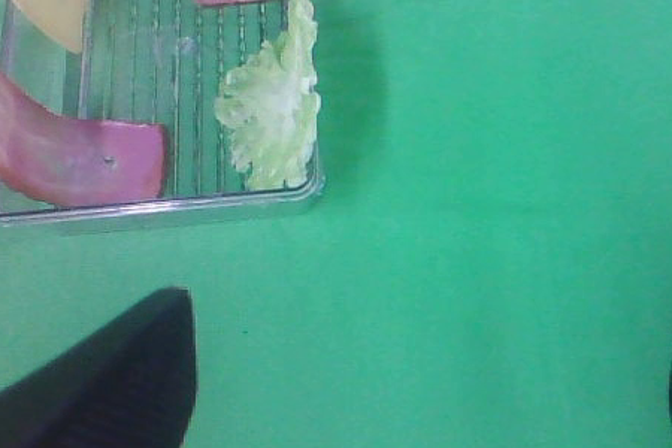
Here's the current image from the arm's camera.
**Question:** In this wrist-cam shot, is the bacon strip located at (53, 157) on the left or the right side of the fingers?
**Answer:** The side of the gripper that the bacon strip located at (53, 157) is on is the left.

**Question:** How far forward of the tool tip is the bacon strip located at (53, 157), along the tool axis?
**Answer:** To be level with the bacon strip located at (53, 157), the gripper must still advance 21.0 cm.

